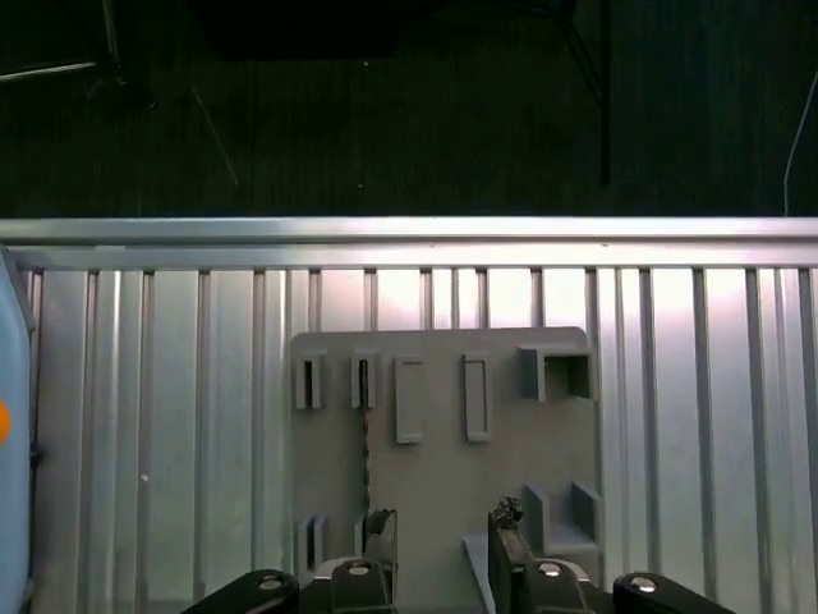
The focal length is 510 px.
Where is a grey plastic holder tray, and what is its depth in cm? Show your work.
Location: (481, 416)
Edge pixels: (294, 472), (597, 466)
Apparent span = √((597 - 294)² + (472 - 466)²) = 303 px
Actual span ≈ 20.9 cm
Distance from the camera = focal length · actual span / apparent span = 510 · 20.9 / 303 = 35.2 cm
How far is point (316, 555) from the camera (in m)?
0.322
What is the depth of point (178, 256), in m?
0.360
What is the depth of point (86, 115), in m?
1.174
